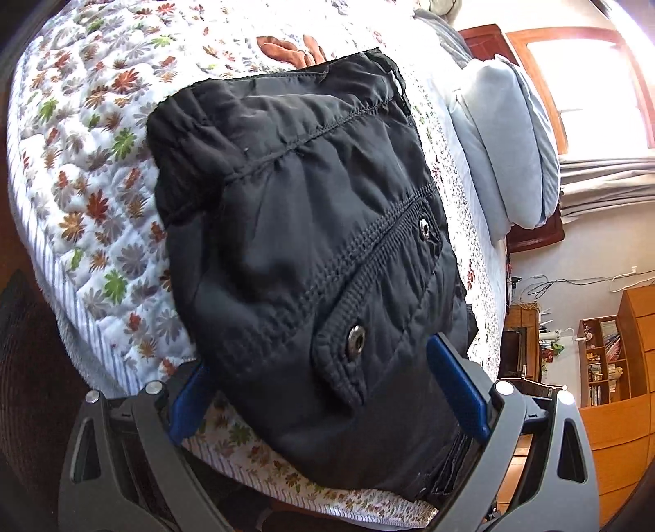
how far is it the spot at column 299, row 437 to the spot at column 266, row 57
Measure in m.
~0.207 m
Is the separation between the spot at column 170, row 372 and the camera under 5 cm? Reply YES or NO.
NO
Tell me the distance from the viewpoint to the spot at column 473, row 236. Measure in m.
Estimated at 0.681 m.
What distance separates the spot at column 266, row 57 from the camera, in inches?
Depth: 4.8 in.
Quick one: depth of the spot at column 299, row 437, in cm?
It's roughly 6.7 cm from the lens.
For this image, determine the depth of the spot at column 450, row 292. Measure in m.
The depth is 0.173 m.
